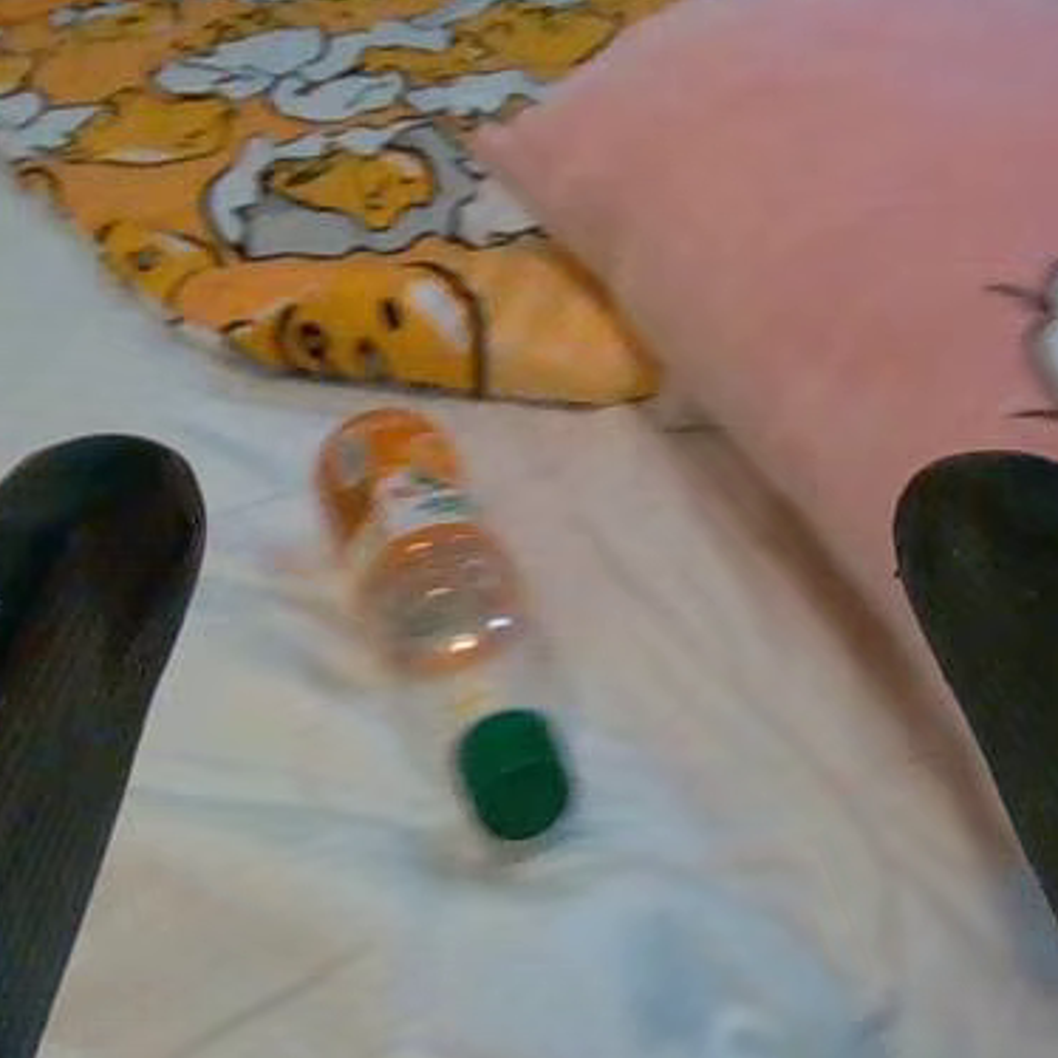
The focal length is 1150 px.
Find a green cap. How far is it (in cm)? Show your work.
Location: (507, 756)
Edges: (492, 717), (538, 833)
Size in pixels = sqrt((538 - 492)**2 + (833 - 717)**2) = 125 px
True size ~ 3.1 cm
Distance from the camera = focal length * true size / size in pixels = 1150 * 3.1 / 125 = 28.5 cm
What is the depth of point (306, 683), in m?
0.37
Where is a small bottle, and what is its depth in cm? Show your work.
Location: (439, 606)
Edges: (382, 657), (518, 594)
Size in pixels = sqrt((518 - 382)**2 + (657 - 594)**2) = 150 px
True size ~ 4.9 cm
Distance from the camera = focal length * true size / size in pixels = 1150 * 4.9 / 150 = 37.6 cm
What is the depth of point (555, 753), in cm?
30.1
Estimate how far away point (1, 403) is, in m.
0.54
